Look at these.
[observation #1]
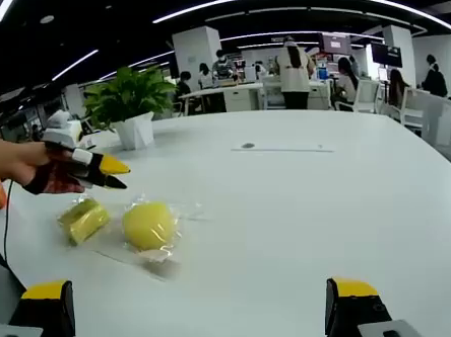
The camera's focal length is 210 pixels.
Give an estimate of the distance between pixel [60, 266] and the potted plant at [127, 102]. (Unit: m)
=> 0.598
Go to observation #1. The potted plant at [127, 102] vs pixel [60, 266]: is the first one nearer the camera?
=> no
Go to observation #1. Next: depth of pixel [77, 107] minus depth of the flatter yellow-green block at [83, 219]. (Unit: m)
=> 4.648
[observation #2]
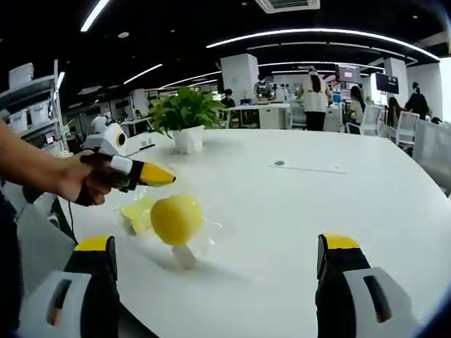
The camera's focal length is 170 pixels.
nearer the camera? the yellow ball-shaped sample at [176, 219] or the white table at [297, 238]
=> yellow ball-shaped sample
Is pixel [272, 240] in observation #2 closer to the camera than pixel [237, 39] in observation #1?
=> yes
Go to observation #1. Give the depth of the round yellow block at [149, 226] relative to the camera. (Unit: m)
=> 0.277
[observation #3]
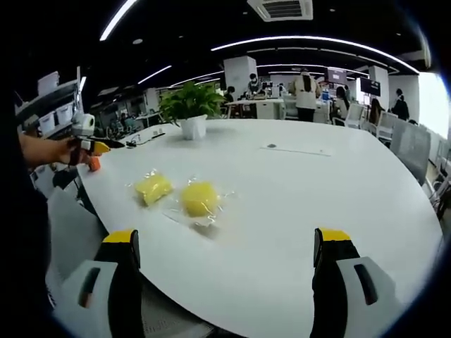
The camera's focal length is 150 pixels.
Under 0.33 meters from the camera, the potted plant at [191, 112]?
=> no
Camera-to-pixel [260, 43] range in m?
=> 3.471
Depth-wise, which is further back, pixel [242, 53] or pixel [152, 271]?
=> pixel [242, 53]
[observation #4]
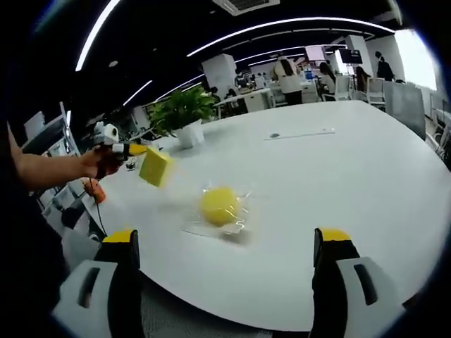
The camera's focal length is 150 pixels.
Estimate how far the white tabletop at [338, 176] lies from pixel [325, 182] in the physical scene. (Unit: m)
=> 0.042
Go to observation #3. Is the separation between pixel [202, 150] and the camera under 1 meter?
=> yes
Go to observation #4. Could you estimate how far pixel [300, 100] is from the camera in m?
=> 2.296
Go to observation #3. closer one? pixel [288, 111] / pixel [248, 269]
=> pixel [248, 269]
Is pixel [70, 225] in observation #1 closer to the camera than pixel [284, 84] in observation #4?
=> yes
